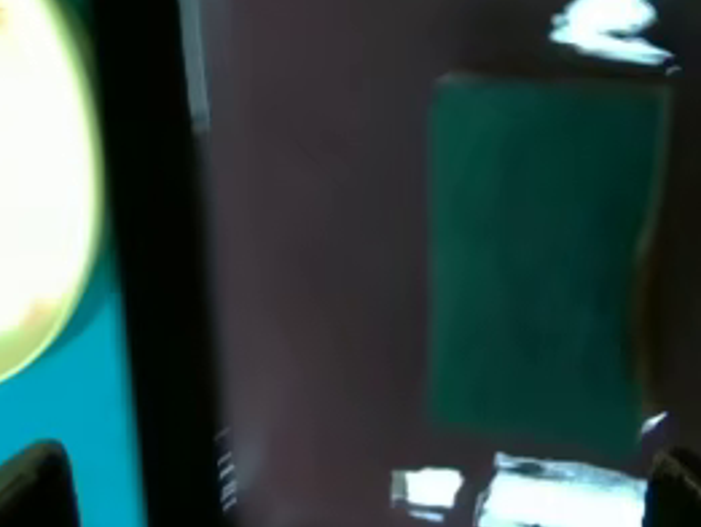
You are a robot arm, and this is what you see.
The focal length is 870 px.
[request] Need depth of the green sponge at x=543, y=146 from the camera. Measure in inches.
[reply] 8.2 in
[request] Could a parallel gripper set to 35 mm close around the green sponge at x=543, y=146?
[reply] no
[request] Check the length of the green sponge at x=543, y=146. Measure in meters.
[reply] 0.092 m
